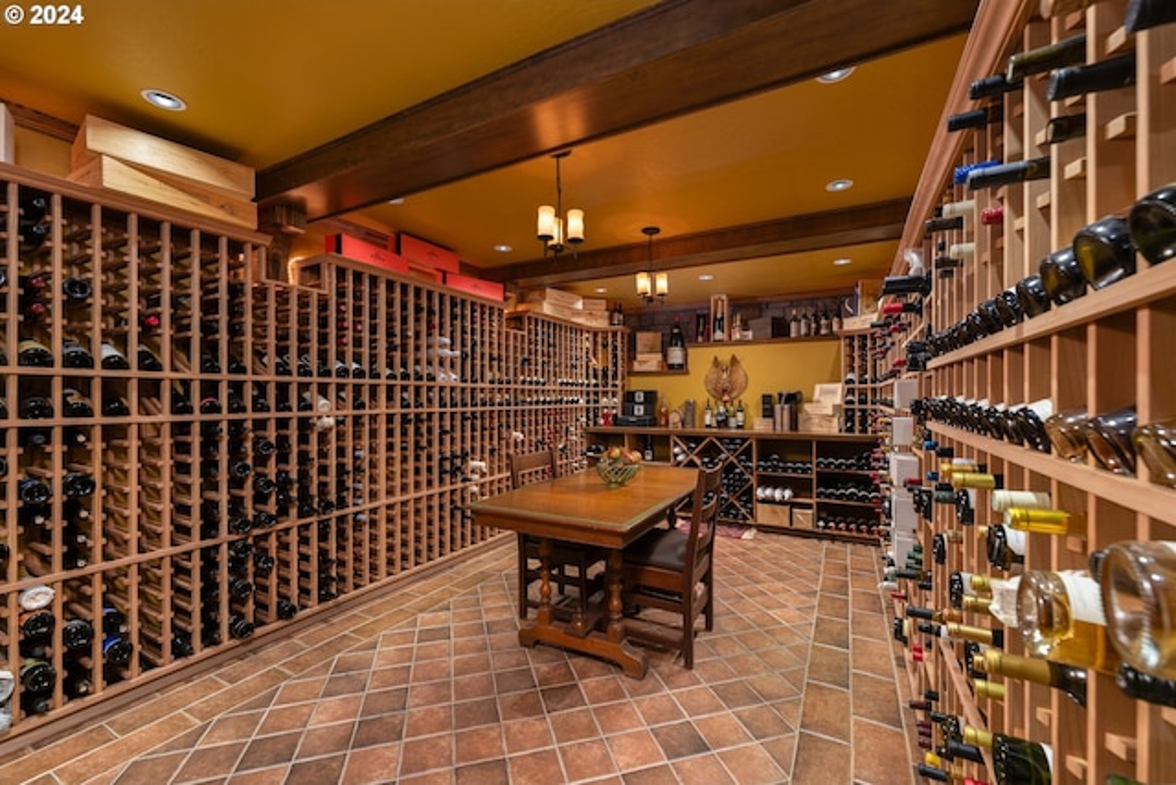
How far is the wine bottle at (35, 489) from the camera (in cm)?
206.4
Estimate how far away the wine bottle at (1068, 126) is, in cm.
70.9
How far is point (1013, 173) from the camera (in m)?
0.856
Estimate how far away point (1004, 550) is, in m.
0.886
